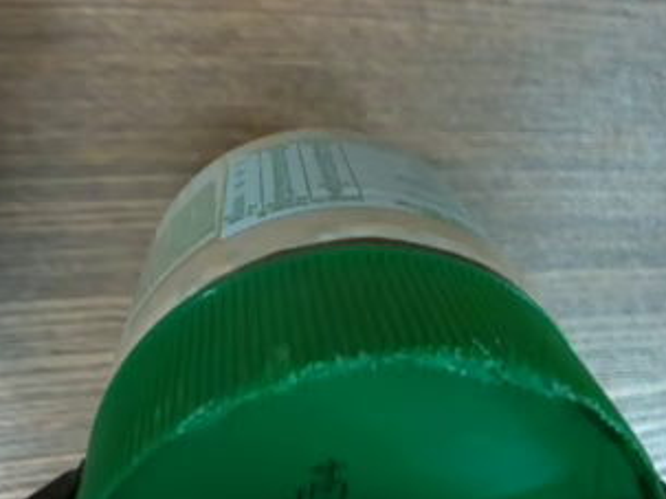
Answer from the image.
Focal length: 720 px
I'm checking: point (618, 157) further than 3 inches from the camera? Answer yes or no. Yes.
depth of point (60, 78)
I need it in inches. 5.4
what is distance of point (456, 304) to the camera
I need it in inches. 2.9
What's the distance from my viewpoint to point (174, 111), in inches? 5.6
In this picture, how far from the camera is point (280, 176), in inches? 3.9
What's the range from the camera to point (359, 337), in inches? 2.6
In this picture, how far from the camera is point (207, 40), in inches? 5.5
